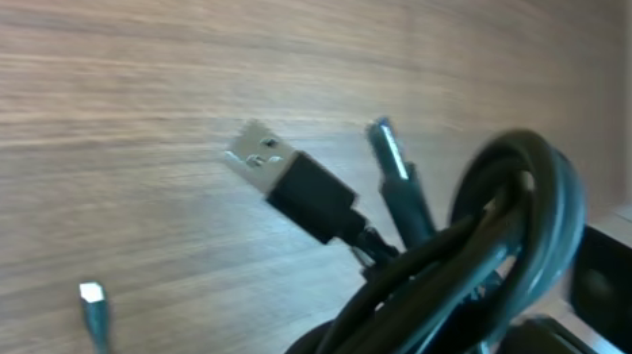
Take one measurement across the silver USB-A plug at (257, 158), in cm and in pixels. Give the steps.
Real span: about 1.3 cm
Edge pixels: (243, 178), (274, 135)
Span in the image = sqrt((274 - 243)^2 + (178 - 135)^2) = 53 px
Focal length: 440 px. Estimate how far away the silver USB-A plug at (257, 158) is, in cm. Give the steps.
Distance = focal length * real span / span in the image = 440 * 1.3 / 53 = 10.8 cm
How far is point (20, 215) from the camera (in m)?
0.197
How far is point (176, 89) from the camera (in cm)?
24.1
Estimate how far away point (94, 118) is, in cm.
21.5
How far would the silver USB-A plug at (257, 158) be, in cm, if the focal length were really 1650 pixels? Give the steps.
Distance = focal length * real span / span in the image = 1650 * 1.3 / 53 = 40.5 cm
